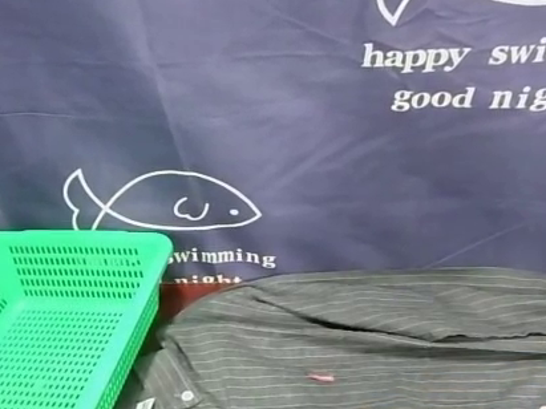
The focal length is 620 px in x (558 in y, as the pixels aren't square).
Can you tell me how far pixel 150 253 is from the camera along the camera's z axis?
71.5cm

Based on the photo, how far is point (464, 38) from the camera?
0.538 metres

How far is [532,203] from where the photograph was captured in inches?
25.87

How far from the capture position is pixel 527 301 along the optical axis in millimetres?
684

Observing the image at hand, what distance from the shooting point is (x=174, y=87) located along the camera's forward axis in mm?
612

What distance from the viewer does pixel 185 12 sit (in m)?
0.562

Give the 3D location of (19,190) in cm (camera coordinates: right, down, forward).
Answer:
(-29.6, -1.8, 74.0)

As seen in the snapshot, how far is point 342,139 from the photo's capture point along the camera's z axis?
0.637 meters

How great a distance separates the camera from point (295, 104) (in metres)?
0.616

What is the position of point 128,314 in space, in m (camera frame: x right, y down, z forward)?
(-0.144, 0.122, 0.621)

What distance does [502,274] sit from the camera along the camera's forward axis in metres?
0.723
